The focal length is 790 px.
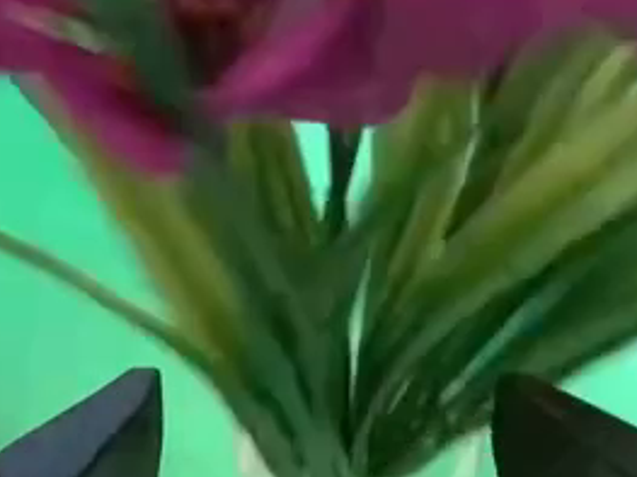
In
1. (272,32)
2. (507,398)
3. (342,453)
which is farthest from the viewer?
(342,453)

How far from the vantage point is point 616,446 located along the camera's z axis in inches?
3.20

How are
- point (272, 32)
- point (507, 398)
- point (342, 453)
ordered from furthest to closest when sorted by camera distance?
1. point (342, 453)
2. point (507, 398)
3. point (272, 32)

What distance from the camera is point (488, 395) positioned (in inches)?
4.84

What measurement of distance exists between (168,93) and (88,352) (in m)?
0.26

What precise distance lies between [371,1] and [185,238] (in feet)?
0.14

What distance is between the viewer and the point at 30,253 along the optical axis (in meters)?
0.36

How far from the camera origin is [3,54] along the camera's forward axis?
0.253 feet

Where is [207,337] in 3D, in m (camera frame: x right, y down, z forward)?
(-0.017, 0.015, 0.115)

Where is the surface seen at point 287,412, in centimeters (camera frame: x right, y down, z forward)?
(-0.5, 2.7, 12.2)

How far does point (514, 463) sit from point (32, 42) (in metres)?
0.07

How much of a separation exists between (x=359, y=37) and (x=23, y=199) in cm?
34.5

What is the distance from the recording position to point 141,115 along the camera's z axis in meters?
0.08

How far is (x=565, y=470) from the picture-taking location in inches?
3.32

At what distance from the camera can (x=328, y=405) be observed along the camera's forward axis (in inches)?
4.75

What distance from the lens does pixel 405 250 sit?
0.359 ft

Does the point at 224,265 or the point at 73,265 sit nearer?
the point at 224,265

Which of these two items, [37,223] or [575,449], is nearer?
[575,449]

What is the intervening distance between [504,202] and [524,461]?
0.110ft

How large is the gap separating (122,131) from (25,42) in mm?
13

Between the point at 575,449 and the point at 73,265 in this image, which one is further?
the point at 73,265

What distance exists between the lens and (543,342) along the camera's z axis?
0.383ft

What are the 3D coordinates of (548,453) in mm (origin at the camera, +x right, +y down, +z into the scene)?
(25, 24, 88)
